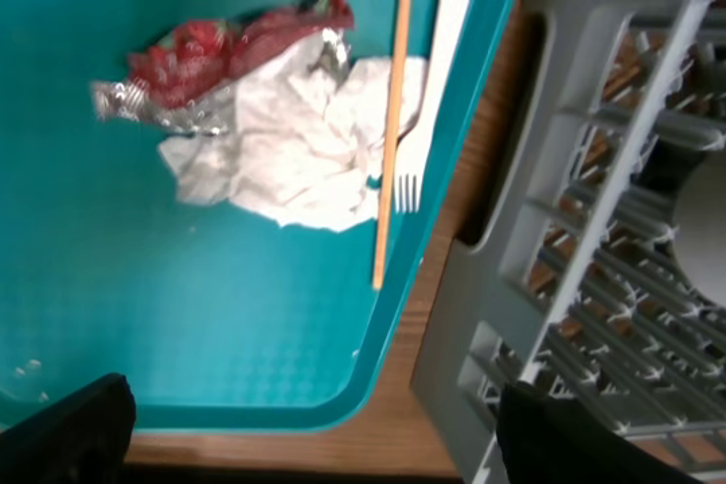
From the hand's current position, the wooden stick at 394,109 is to the right.
To center on the teal tray at 96,280, the arm must translate left.
The fingertips would come level with the teal tray at 96,280 after a forward move of 17.1 cm.
For the arm to point straight at the wooden stick at 394,109, its up/down shift in the gripper's own frame is 2.9 cm up.
